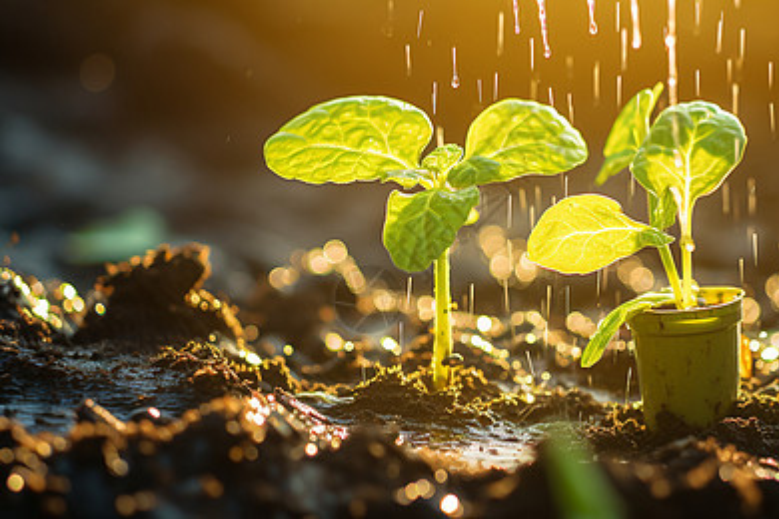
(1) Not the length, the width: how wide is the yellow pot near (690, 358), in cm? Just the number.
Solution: 2.5
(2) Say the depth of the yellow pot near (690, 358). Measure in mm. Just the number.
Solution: 274
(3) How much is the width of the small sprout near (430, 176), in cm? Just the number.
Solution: 7.7
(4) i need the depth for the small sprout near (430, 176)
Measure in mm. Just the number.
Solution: 301
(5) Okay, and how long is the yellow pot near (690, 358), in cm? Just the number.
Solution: 3.6
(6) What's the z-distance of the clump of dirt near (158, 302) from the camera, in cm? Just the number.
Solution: 34.4
